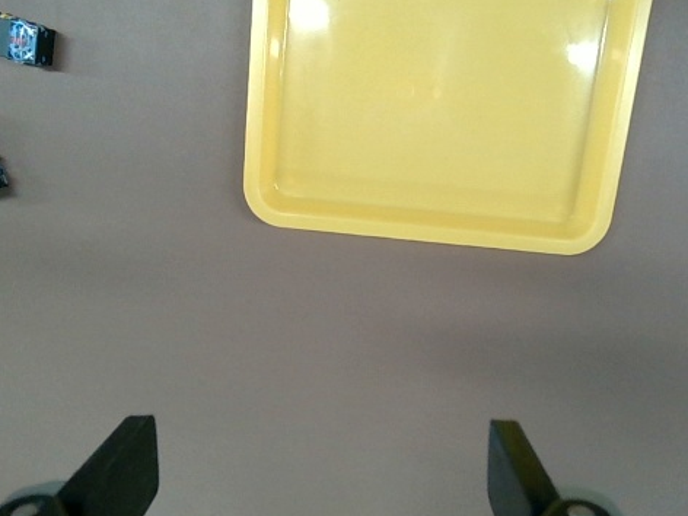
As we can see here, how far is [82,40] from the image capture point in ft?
1.688

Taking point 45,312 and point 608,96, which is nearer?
point 608,96

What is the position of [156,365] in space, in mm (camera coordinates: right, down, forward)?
(-191, 109, 590)

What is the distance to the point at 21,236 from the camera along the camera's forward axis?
1.863ft

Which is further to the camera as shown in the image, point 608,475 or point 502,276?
point 608,475

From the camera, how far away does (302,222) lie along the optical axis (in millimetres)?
518

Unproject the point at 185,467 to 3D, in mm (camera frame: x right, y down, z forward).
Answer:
(-168, 222, 617)

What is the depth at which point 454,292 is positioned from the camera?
54.9 cm

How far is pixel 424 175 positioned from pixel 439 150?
0.027m

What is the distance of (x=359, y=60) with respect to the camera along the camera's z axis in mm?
501

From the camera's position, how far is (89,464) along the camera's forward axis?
12.8 cm

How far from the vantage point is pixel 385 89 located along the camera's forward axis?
506 millimetres

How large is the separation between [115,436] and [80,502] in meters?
0.023

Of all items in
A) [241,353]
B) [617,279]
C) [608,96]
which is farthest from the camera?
[241,353]

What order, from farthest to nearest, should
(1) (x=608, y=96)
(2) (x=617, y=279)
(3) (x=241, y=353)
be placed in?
1. (3) (x=241, y=353)
2. (2) (x=617, y=279)
3. (1) (x=608, y=96)

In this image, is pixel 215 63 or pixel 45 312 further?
pixel 45 312

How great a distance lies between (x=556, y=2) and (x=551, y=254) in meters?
0.229

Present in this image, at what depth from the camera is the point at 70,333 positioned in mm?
589

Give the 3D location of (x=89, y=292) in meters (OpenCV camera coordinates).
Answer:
(-0.255, 0.034, 0.576)

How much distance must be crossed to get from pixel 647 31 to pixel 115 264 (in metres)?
0.544

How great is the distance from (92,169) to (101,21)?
0.452 ft

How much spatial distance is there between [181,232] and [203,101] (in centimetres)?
12.8

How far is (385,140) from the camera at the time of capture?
0.518 m
